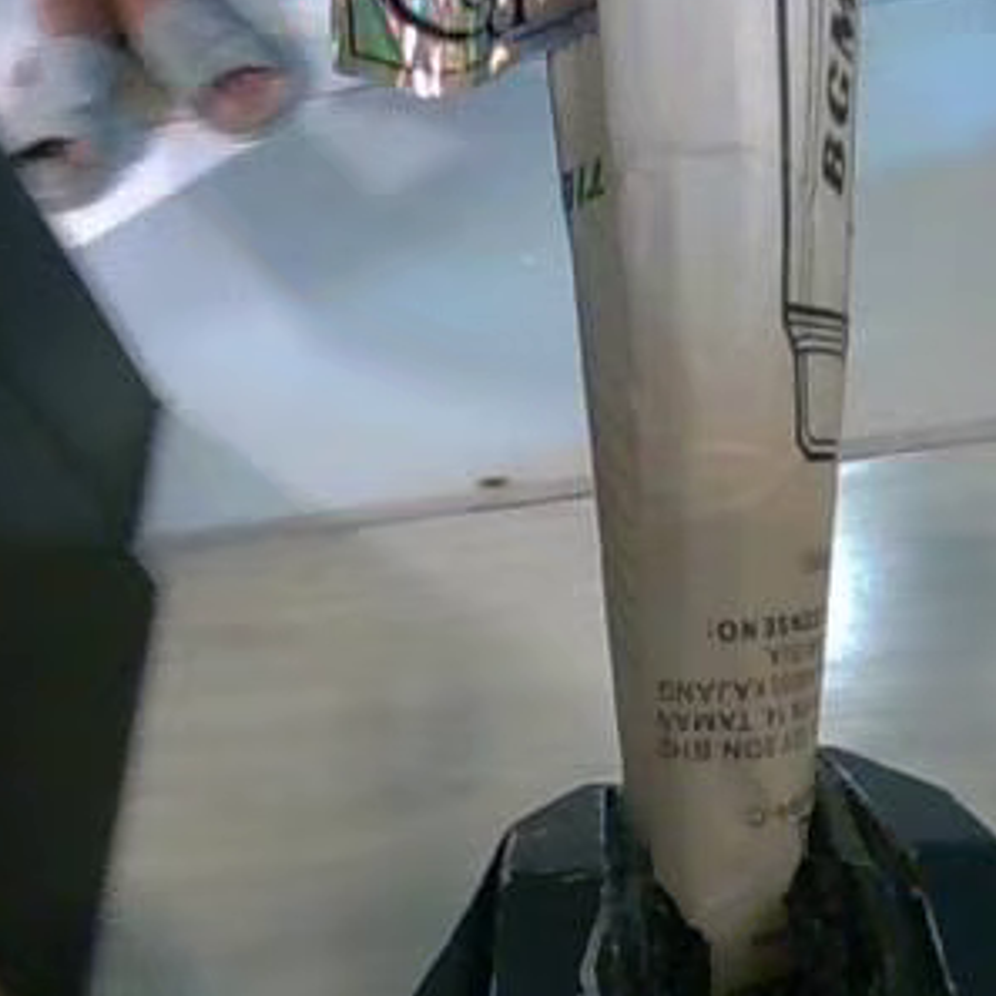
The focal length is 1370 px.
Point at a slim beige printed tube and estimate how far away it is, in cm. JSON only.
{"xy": [709, 377], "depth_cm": 7.2}
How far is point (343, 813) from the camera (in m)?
0.862
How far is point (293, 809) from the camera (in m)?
0.868
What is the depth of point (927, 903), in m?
0.072
